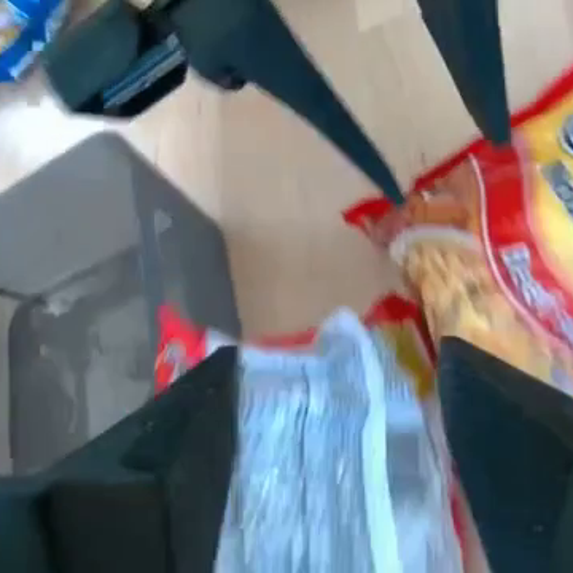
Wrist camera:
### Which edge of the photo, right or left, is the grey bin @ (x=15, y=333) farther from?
right

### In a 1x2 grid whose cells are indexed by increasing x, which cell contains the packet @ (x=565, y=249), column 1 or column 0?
column 1

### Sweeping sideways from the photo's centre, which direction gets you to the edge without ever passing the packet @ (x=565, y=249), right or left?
left

